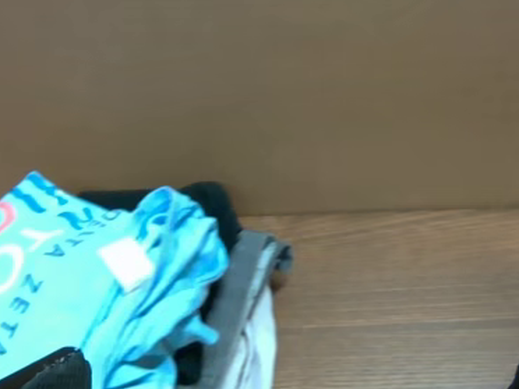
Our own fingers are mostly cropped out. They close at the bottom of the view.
How far left or right of the fingertips is the cloth seen at (25, 297)?
A. right: 19.8 centimetres B. left: 19.8 centimetres
B.
How far past the fingertips, in the pointing direction, is the cloth seen at (25, 297)?
A. 19.0 centimetres B. 12.7 centimetres
A.
